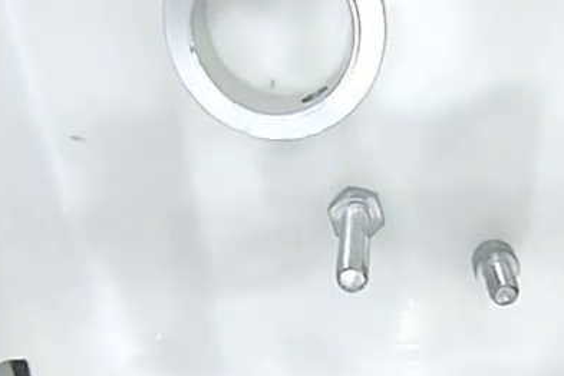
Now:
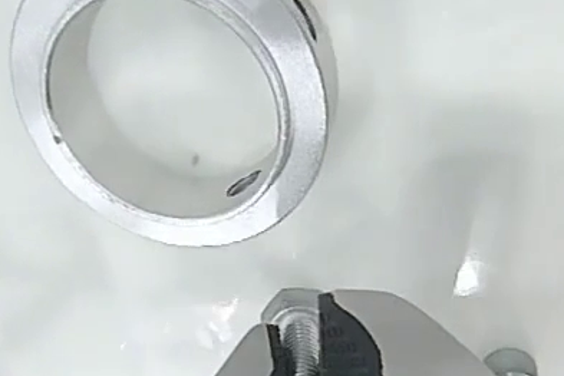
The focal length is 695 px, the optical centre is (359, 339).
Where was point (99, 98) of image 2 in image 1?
[210, 30]
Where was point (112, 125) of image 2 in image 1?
[217, 51]
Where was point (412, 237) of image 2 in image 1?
[427, 145]
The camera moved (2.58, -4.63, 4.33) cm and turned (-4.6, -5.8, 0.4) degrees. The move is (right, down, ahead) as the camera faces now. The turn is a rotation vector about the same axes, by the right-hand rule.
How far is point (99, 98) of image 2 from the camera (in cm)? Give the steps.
Same point in image 1: (210, 30)
Lens distortion: small
With the camera's turn undone = (210, 30) rotated by (4.6, 5.8, -0.4) degrees = (275, -33)
Parallax in x = 275 - 99 = 176 px
Pixels from centre = 275 - 359 = -84 px
Depth = (focal length * move right - pixels from centre * move ahead) / parallax = (695 * 2.58 - (-84) * 4.33) / 176 = (1793.1 - (-363.72)) / 176 = 2156.82 / 176 = 12.3 cm
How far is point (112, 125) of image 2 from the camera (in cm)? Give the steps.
Same point in image 1: (217, 51)
Lens distortion: small
With the camera's turn undone = (217, 51) rotated by (4.6, 5.8, -0.4) degrees = (283, -11)
Parallax in x = 283 - 112 = 171 px
Pixels from centre = 283 - 359 = -76 px
Depth = (focal length * move right - pixels from centre * move ahead) / parallax = (695 * 2.58 - (-76) * 4.33) / 171 = (1793.1 - (-329.08)) / 171 = 2122.18 / 171 = 12.4 cm
